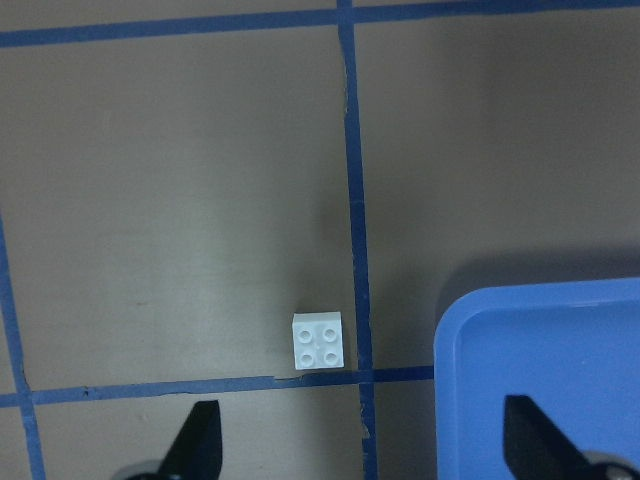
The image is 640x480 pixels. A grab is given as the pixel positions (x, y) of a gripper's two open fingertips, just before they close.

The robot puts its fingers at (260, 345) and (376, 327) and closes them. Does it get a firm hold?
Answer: Yes

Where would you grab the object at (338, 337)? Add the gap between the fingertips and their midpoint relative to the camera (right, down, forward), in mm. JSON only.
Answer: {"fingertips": [[278, 339], [356, 336]], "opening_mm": 53, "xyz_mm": [-3, 65, 314]}

